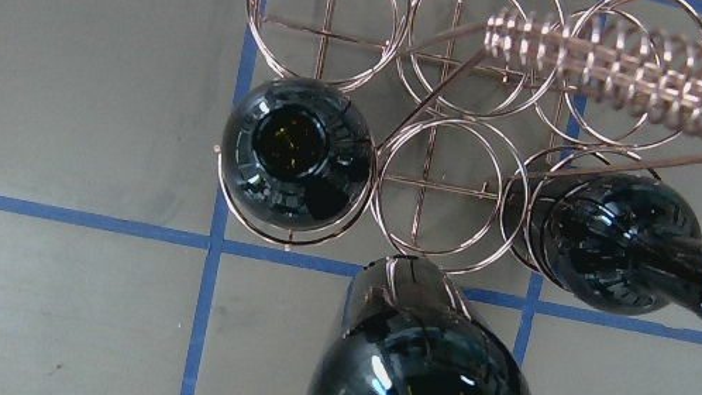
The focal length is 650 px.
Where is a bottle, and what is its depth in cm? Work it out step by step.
Pixel: (309, 188)
Opposite edges: (297, 78), (297, 229)
Size in pixels = 229 − 78 = 151 px
Physical size ≈ 7.0 cm
Depth = focal length × physical size ÷ size in pixels = 650 × 7.0 ÷ 151 = 30.1 cm
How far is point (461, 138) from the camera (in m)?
0.47
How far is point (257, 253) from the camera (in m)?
0.47
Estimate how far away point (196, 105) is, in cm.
45.1
